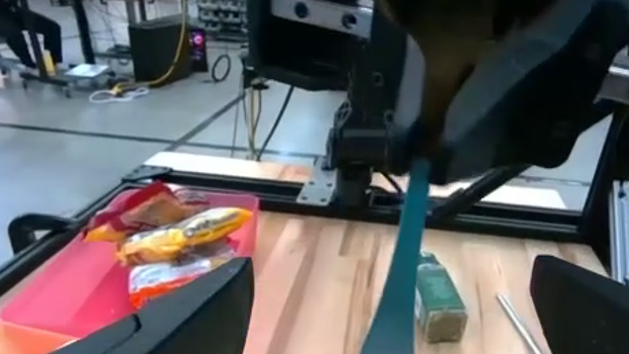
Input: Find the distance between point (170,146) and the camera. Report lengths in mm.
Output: around 3266 millimetres
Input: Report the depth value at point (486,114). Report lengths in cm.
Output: around 10 centimetres
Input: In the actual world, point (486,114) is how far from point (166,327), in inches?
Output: around 3 inches
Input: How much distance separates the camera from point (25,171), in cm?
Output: around 291 centimetres
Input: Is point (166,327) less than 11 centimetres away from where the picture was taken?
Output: yes
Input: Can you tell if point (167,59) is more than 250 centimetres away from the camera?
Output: yes
